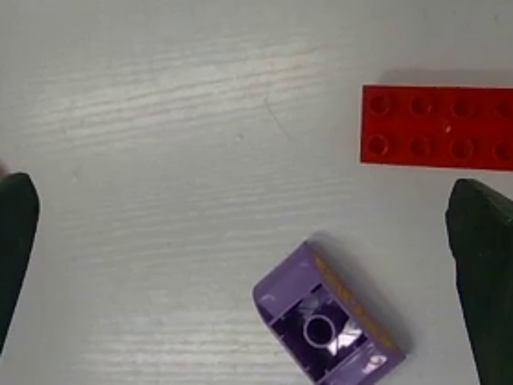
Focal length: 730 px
**Question:** Does the purple lego at pixel (346,352) fit in 20 millimetres of space side to side? Yes or no?
**Answer:** no

**Question:** How much does the purple lego at pixel (346,352) measure along its longest side, in millimetres? A rough figure will do.
**Answer:** Roughly 59 millimetres at its longest.

